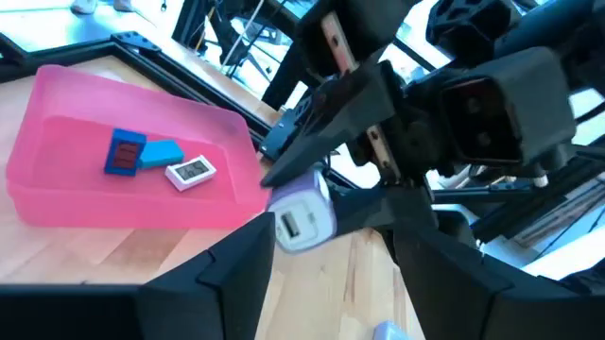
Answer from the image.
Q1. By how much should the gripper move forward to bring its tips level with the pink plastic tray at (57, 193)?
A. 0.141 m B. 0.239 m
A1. A

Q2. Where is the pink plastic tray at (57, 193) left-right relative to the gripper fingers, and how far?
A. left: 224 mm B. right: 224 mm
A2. A

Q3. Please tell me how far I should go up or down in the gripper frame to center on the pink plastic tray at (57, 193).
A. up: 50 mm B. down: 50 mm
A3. B

